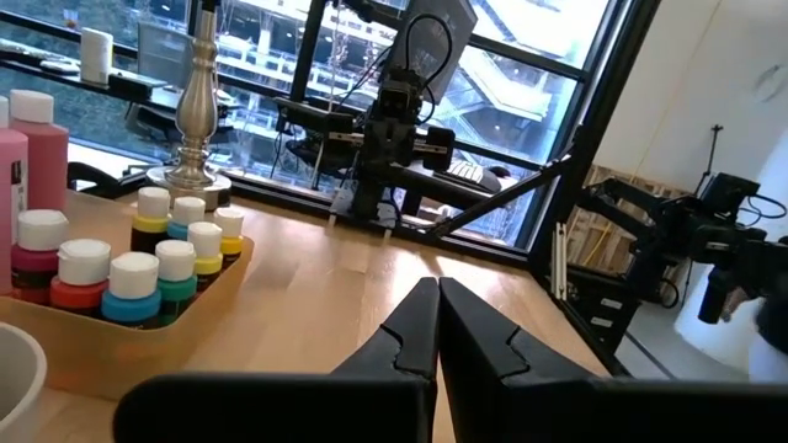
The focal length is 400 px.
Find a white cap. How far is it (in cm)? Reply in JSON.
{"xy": [136, 266], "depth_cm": 25.5}
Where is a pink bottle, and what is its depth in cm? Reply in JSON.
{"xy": [31, 103], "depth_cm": 33.6}
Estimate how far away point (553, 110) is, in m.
3.382
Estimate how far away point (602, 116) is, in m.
0.708
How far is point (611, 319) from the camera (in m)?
0.821
